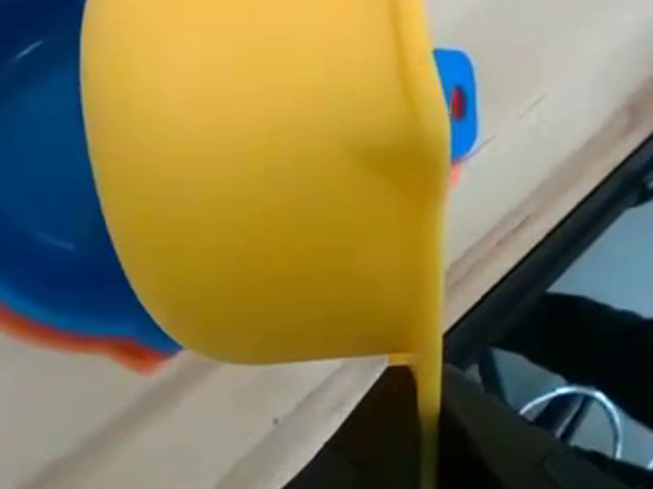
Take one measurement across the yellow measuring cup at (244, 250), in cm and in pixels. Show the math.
Real span ≈ 4.2 cm
Endpoints: (118, 250), (442, 250)
Apparent span = 442 - 118 = 324 px
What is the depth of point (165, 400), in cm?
20.2
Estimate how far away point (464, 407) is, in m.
0.086
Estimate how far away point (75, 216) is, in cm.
13.4
